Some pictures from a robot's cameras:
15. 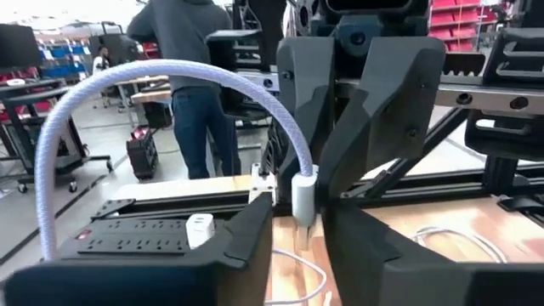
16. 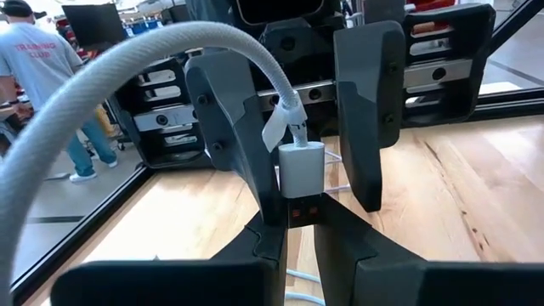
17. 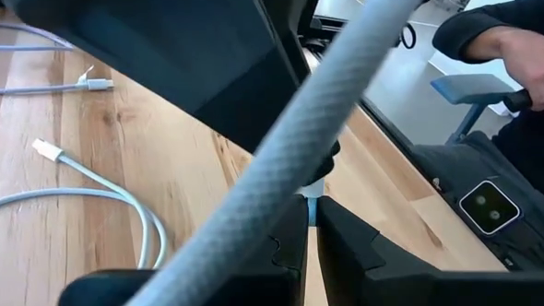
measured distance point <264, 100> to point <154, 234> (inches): 7.0
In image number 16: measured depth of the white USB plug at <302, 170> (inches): 3.4
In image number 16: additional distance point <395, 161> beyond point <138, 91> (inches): 10.6
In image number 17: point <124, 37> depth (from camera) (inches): 2.8
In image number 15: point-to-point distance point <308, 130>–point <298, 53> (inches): 1.8
